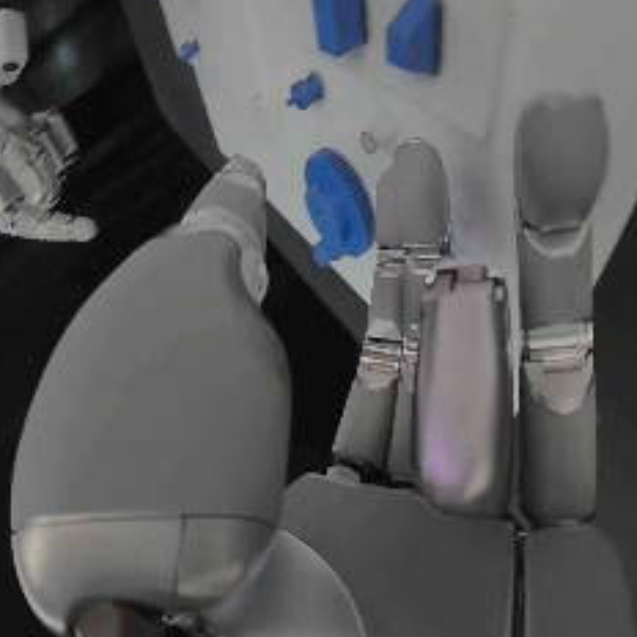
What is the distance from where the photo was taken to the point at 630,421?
0.437 feet

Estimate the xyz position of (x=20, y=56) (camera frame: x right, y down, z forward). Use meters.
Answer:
(-0.309, -0.206, 0.269)

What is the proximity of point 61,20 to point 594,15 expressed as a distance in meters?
1.397

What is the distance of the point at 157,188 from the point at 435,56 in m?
0.907

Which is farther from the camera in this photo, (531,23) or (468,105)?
(468,105)

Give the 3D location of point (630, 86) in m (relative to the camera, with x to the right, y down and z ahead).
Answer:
(0.085, -0.047, 0.072)

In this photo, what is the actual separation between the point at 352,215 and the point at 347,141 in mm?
35

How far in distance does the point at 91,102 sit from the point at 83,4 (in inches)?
10.54

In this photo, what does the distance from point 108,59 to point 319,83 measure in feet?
4.017

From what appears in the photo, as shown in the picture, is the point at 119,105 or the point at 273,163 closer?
the point at 273,163

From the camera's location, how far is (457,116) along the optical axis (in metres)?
0.121

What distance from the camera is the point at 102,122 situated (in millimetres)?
1023

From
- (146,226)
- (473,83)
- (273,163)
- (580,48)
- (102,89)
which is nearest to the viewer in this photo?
(580,48)

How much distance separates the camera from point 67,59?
0.943 metres

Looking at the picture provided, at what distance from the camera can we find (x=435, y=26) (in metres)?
0.102

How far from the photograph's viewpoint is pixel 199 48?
0.270 meters

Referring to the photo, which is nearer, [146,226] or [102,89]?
[146,226]

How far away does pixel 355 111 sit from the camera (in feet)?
0.579

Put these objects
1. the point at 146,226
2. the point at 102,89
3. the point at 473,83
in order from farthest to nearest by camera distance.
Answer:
the point at 102,89 > the point at 146,226 > the point at 473,83

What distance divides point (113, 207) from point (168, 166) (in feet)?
0.559

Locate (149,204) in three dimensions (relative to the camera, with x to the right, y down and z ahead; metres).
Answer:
(-0.419, -0.219, 0.850)

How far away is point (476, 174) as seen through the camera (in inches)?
5.35

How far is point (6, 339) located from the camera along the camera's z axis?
2.402ft
